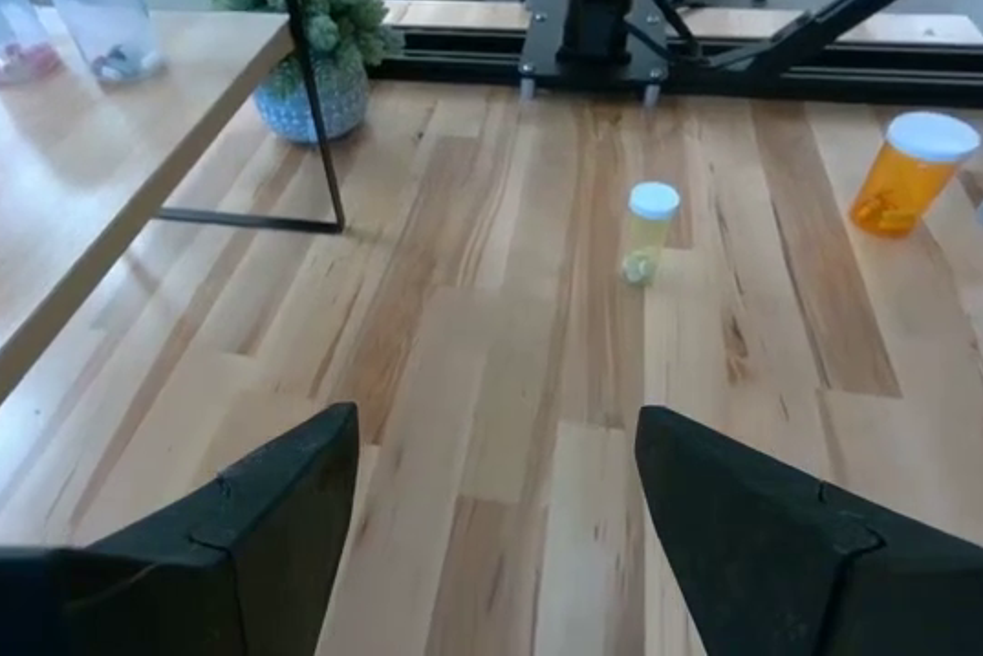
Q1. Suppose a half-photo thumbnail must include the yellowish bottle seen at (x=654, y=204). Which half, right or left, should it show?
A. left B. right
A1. B. right

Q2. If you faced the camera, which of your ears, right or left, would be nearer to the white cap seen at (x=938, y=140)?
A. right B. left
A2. B. left

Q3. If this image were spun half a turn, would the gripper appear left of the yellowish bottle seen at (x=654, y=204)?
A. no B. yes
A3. A. no

